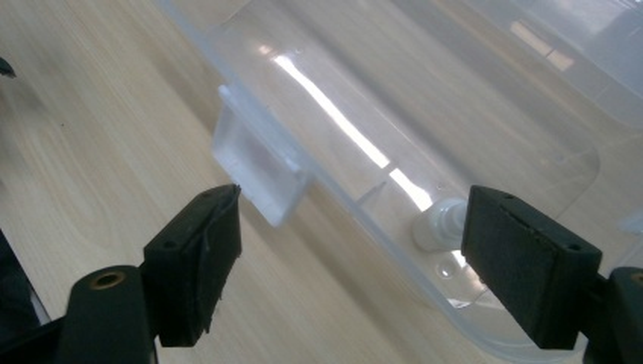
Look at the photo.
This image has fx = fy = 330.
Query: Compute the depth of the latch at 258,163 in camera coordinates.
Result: Approx. 19.6 cm
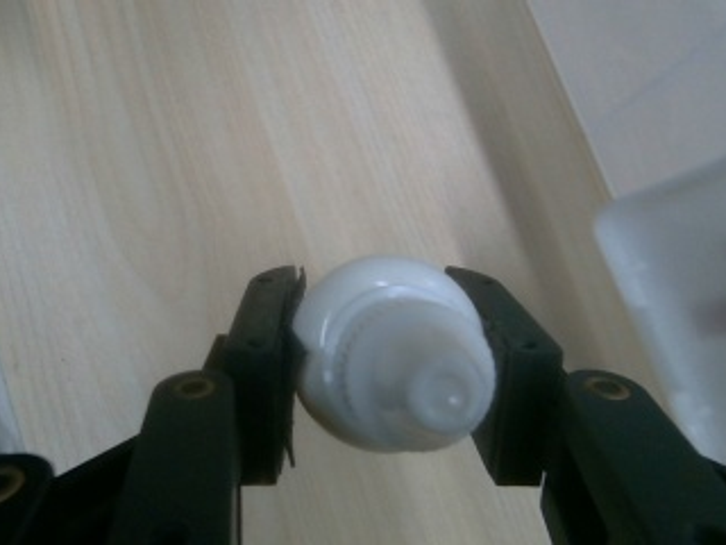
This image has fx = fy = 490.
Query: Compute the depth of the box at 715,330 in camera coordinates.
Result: Approx. 11.4 cm
